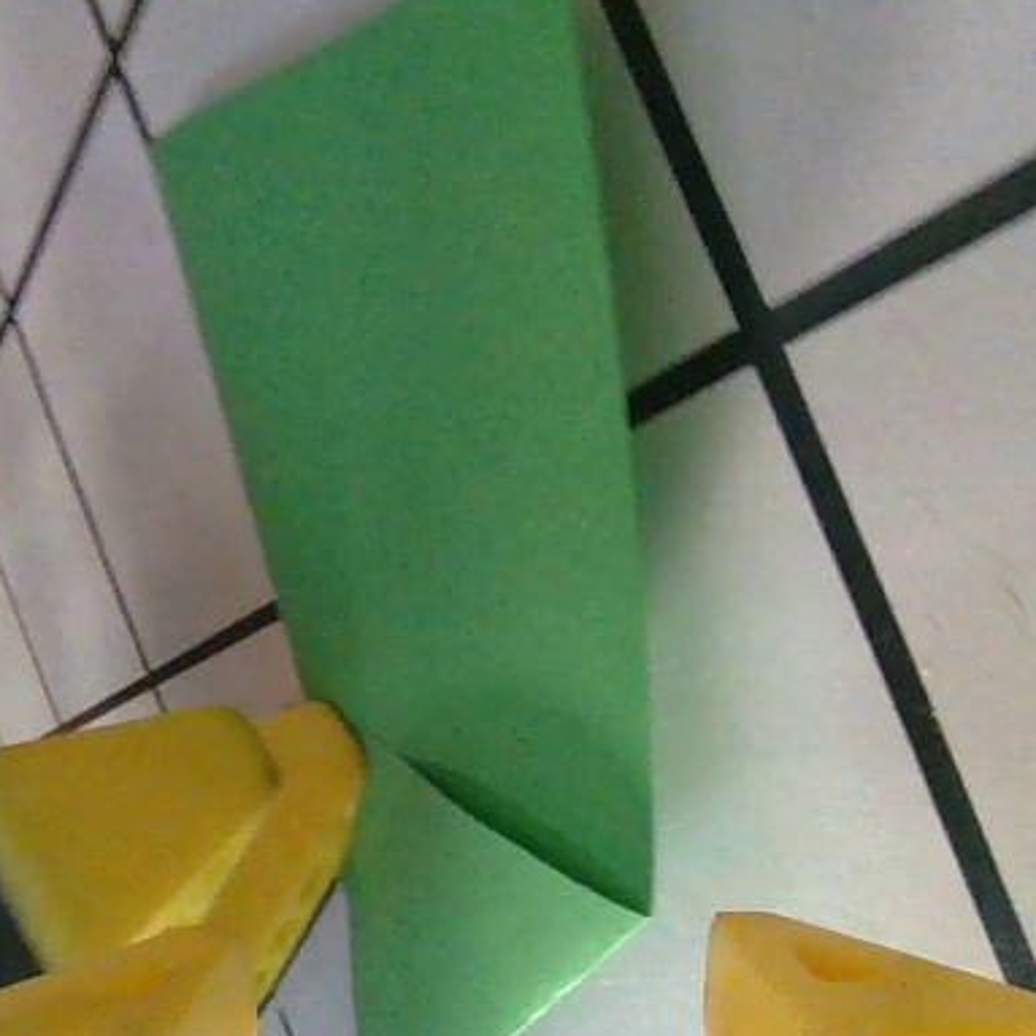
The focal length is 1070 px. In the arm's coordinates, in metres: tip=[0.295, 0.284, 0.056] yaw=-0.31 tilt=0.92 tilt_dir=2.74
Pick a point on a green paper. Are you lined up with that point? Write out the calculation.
Green paper: at (388, 212)
Going straight down, the gripper lands at: (781, 798)
Offset right in the picture ≈ -0.058 m
Offset up in the picture ≈ 0.059 m
Picture right, in the arm's axes = (cos(yaw), sin(yaw)) = (cos(-0.31), sin(-0.31)) = (0.952, -0.305)
Picture up, in the arm's axes = (-sin(yaw), cos(yaw)) = (0.305, 0.952)
Move = offset right × picture right + offset up × picture up = -0.058 × (0.952, -0.305) + 0.059 × (0.305, 0.952) = (-0.037, 0.074) m
Target = tip + move = (0.295, 0.284) + (-0.037, 0.074) = (0.258, 0.358) m
Length of the move = √((-0.037)² + 0.074²) = 0.083 m
Lined up (within 0.02 m)? 0.083 ≥ 0.02, so no
